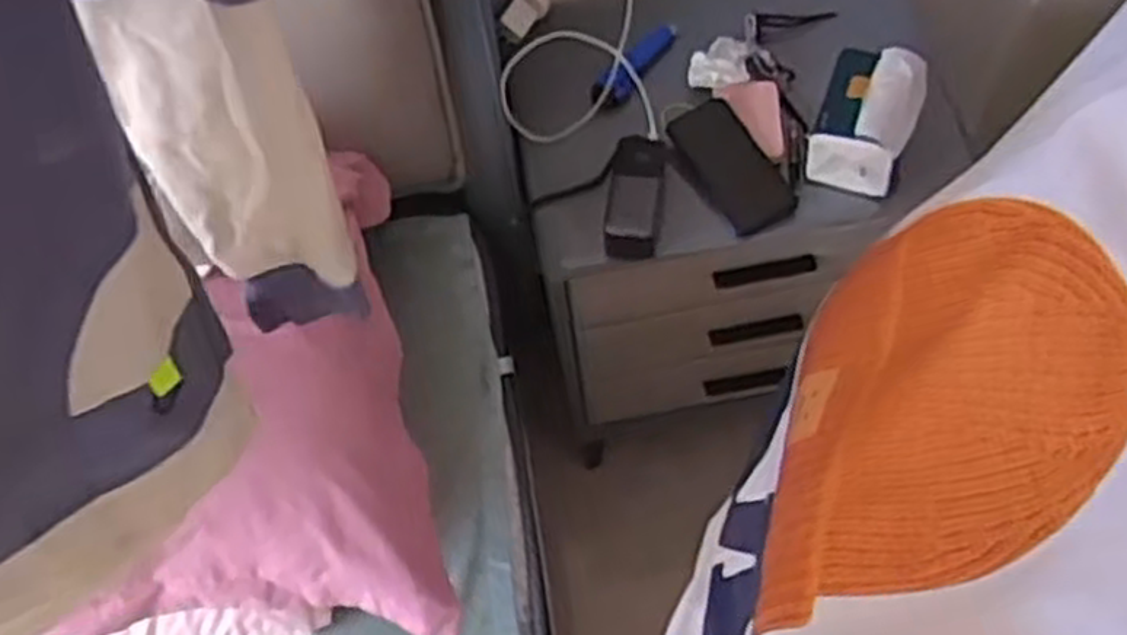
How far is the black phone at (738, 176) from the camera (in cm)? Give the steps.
Edges: (685, 112), (774, 224)
Actual size parallel to the image plane ~ 16.1 cm
Apparent size = sqrt((774 - 685)**2 + (224 - 112)**2) = 143 px
Focal length ~ 1050 px
Distance from the camera = focal length * actual size / apparent size = 1050 * 16.1 / 143 = 118.2 cm
